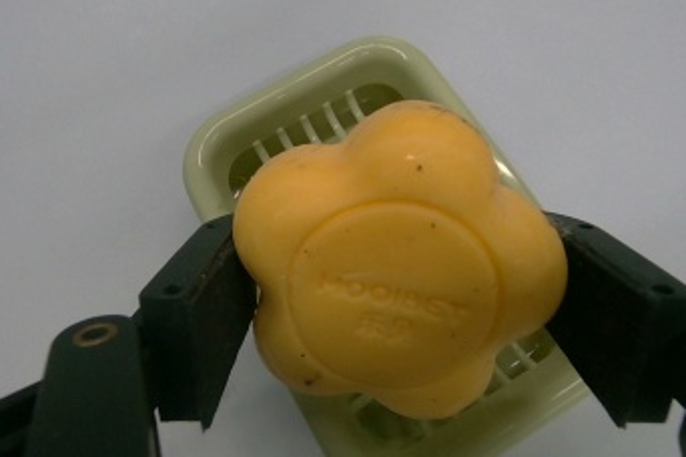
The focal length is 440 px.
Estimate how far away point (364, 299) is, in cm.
7.2
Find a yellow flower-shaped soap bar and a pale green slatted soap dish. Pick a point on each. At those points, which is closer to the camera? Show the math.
Yellow flower-shaped soap bar: at (404, 257), depth ≈ 6.9 cm
Pale green slatted soap dish: at (303, 111), depth ≈ 14.0 cm
Depths: 6.9 < 14.0
Answer: yellow flower-shaped soap bar
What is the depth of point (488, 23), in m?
0.174
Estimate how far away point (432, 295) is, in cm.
7.1
